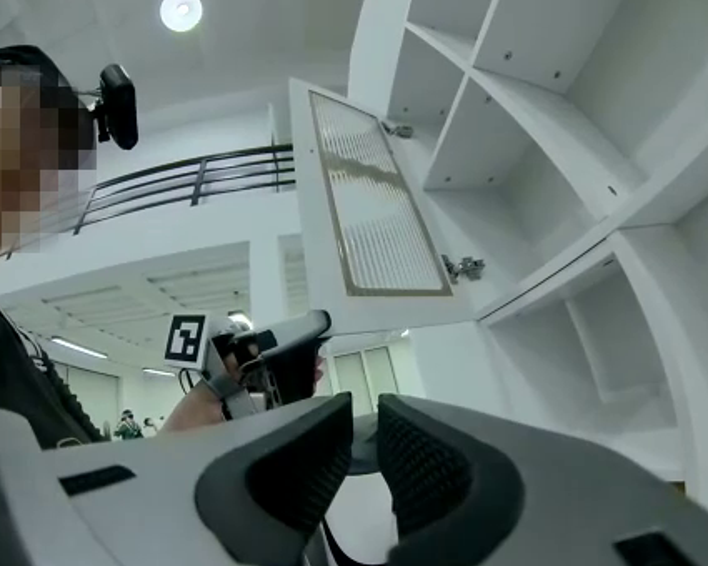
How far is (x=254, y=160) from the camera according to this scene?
254.2 cm

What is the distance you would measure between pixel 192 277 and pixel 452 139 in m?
3.070

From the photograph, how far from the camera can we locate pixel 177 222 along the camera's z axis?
6.125 feet

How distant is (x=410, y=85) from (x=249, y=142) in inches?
128.92

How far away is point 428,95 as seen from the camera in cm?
62.8

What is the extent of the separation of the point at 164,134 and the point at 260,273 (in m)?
3.484

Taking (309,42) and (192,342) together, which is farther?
(309,42)

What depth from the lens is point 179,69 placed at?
97.69 inches

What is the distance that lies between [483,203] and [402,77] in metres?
0.425

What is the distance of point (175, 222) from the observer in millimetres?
1864

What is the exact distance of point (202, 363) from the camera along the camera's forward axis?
0.231 m

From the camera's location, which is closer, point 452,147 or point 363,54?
point 452,147

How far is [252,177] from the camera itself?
244.1cm

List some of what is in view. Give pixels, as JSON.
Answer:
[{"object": "door", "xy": [368, 197]}]

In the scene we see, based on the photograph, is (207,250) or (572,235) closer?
(572,235)

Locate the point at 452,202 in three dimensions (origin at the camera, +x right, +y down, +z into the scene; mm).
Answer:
(234, -191, 554)

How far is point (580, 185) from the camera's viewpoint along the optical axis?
19.7 cm

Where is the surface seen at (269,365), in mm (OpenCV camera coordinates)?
(-96, 94, 273)
